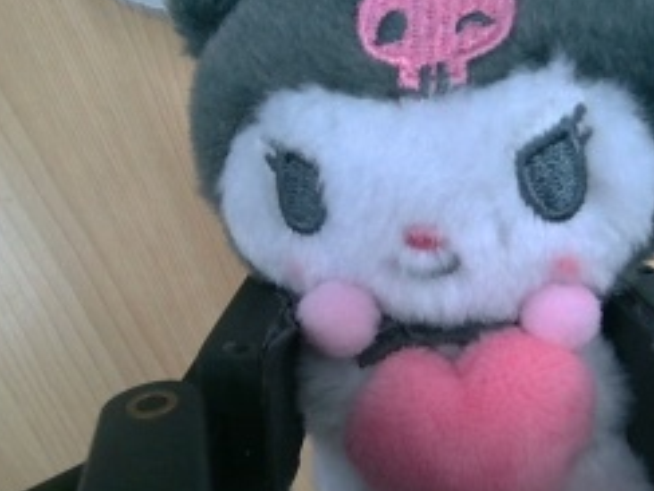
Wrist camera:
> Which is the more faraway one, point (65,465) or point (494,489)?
Between point (65,465) and point (494,489), the object deeper in the scene is point (65,465).
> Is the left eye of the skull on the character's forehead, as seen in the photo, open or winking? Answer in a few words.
It's open
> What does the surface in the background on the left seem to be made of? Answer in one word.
Wood
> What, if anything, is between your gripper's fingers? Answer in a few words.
A black-and-white plush toy
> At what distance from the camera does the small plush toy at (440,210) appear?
The small plush toy at (440,210) lies at roughly 7.3 cm from the camera.
